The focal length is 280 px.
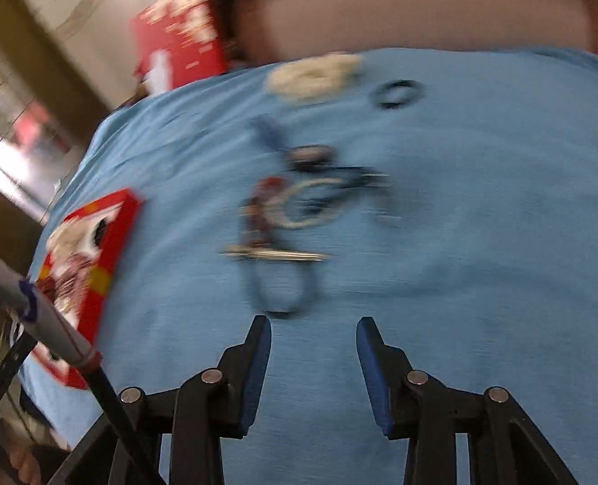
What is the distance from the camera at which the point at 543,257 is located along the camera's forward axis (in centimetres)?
13.8

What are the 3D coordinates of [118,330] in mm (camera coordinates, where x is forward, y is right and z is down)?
(239, -192, 91)

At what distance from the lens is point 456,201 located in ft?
0.609

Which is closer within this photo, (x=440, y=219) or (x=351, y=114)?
(x=440, y=219)

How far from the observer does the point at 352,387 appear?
0.488ft

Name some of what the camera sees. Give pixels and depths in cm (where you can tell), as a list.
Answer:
- cream scrunchie [313, 75]: 30.9 cm
- small black ring [399, 93]

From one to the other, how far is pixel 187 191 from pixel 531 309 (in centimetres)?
34.3

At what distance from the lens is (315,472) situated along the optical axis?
125mm

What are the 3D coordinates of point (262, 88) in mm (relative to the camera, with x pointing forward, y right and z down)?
(396, -62, -248)

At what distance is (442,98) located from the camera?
24.7cm

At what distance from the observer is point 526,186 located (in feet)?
0.549

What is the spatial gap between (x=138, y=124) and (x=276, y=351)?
61.4 cm

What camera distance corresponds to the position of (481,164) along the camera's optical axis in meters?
0.192

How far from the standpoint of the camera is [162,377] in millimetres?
194

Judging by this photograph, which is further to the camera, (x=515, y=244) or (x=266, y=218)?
(x=266, y=218)

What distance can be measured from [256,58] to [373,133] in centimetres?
39.6

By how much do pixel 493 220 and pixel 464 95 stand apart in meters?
0.174
